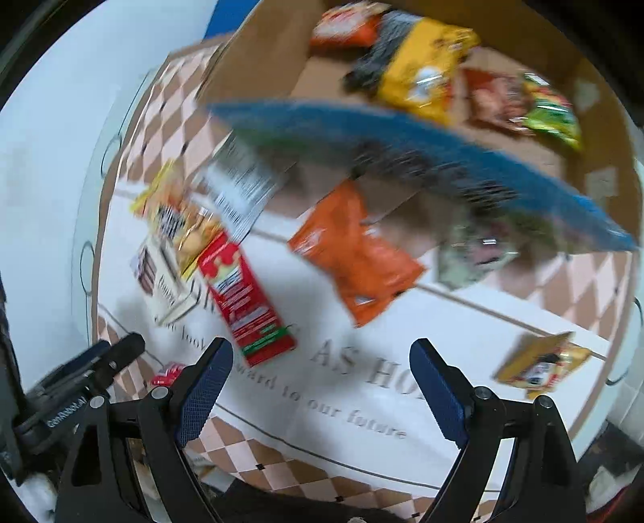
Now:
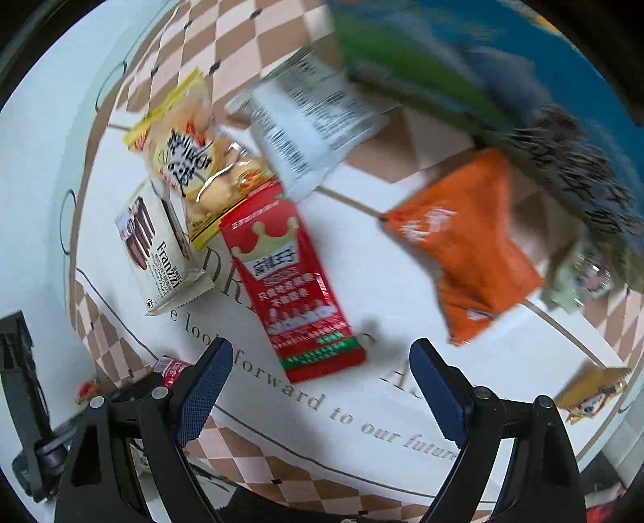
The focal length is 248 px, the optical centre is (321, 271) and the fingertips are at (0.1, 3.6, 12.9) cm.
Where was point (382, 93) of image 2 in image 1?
[281, 157]
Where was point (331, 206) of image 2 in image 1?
[259, 241]
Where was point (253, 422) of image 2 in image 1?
[233, 407]
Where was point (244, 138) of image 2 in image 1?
[205, 202]
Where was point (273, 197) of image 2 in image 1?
[225, 240]
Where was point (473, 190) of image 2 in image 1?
[335, 211]
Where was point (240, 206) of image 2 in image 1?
[207, 249]
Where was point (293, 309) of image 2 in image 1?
[243, 311]
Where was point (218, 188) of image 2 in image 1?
[193, 238]
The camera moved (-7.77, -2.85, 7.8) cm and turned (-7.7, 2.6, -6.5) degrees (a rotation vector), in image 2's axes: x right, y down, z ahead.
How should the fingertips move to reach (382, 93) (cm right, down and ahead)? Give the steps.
Same point in image 1: (281, 157)
Lens distortion: too large to triangulate
Depth by eye: about 13.8 cm
Right of the camera: about 4.3 cm
Down from the camera: about -12.6 cm
Offset = (right, down, depth) - fingertips = (4.3, -12.6, 13.8) - (0.1, 3.6, 12.9) = (4.2, -16.2, 0.9) cm
Between the fingers? no
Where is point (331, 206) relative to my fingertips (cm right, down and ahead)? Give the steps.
Same point in image 1: (259, 241)
Lens distortion: small
Corrected for the turn = (259, 241) rotated by (7.7, -2.6, 6.5) degrees = (251, 198)
Disparity in x = 251 - 331 = -80 px
Pixels from centre = 251 - 321 = -70 px
Depth = (focal length * move right - pixels from centre * move ahead) / disparity = (248 * (-7.77) - (-70) * 7.8) / (-80) = (-1926.96 - (-546)) / (-80) = -1380.96 / (-80) = 17.3 cm
Right of the camera = (x - centre x) * depth / focal length = (331 - 321) * 17.3 / 248 = 0.7 cm
Down from the camera = (y - centre y) * depth / focal length = (206 - 271) * 17.3 / 248 = -4.5 cm
Offset = (right, down, depth) - fingertips = (0.7, -4.5, 17.3) - (0.1, 3.6, 12.9) = (0.6, -8.1, 4.4) cm
Between the fingers? no
